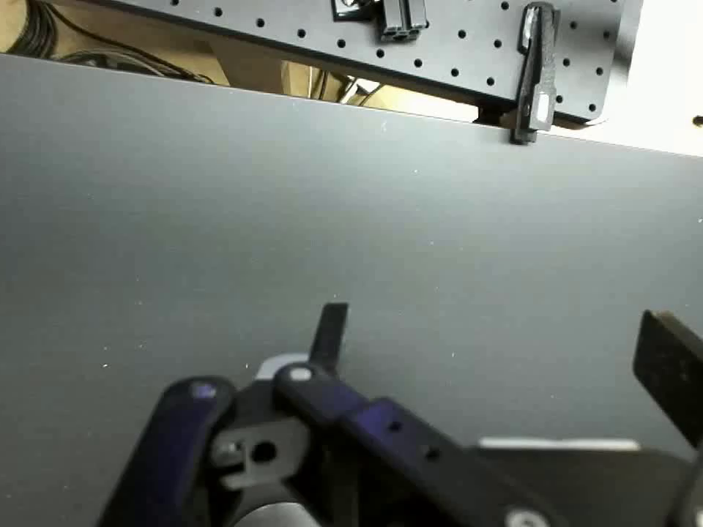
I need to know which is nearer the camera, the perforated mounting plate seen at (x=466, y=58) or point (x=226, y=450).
point (x=226, y=450)

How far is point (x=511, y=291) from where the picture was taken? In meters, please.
0.437 m

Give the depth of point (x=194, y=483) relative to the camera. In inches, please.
3.4 in

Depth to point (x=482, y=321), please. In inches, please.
17.2 in

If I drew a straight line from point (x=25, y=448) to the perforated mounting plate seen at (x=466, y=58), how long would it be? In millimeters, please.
437 mm

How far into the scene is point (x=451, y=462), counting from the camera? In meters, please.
0.082 m

